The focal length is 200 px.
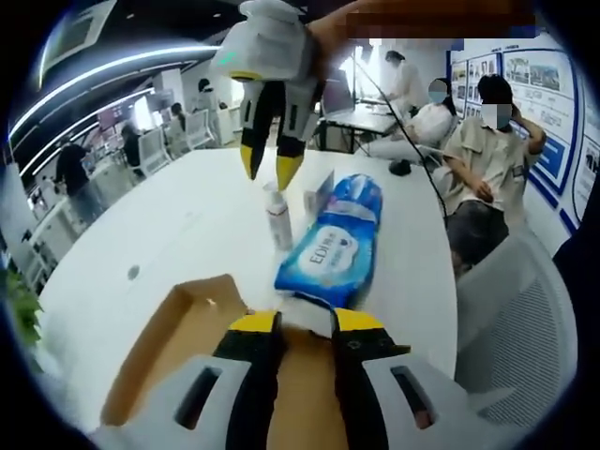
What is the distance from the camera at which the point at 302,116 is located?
17.2cm

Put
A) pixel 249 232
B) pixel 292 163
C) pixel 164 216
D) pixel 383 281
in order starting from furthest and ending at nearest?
pixel 164 216, pixel 249 232, pixel 383 281, pixel 292 163

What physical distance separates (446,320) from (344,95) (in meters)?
0.997

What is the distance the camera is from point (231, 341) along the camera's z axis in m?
0.075

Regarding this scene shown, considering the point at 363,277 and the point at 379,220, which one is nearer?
the point at 363,277

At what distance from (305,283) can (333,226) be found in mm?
130

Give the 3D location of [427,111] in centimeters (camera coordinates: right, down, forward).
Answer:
(103.9, -97.5, 128.5)

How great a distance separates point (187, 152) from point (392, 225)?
2.975m

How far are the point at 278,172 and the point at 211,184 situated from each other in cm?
46.4

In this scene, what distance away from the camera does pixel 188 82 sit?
12.922ft

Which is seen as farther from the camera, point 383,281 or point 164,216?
point 164,216

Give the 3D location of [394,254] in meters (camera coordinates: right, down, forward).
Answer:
(0.154, 0.055, 0.324)

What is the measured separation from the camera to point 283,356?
0.663 feet

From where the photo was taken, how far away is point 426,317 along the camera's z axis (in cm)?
22.5

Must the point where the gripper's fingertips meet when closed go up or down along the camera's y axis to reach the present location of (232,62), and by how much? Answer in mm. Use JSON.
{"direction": "up", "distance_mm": 171}

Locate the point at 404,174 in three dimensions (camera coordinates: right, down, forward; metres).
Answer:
(0.306, -0.153, 0.558)

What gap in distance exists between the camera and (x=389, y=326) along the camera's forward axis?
8.87 inches

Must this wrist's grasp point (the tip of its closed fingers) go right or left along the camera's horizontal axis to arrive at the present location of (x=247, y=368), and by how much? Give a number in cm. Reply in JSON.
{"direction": "left", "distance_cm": 2.0}

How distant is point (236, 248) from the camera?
35.5 centimetres

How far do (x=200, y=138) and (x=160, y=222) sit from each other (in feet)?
8.863

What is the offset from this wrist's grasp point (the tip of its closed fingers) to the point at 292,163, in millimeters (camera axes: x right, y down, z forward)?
(-13, -113, 77)

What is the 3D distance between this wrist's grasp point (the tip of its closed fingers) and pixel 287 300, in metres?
0.160

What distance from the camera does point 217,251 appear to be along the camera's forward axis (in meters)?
0.350

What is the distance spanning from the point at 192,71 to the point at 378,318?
6858mm

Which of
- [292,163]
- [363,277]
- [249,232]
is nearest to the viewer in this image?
[292,163]

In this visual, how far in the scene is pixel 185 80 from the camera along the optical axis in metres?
3.904

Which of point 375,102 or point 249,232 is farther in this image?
point 375,102
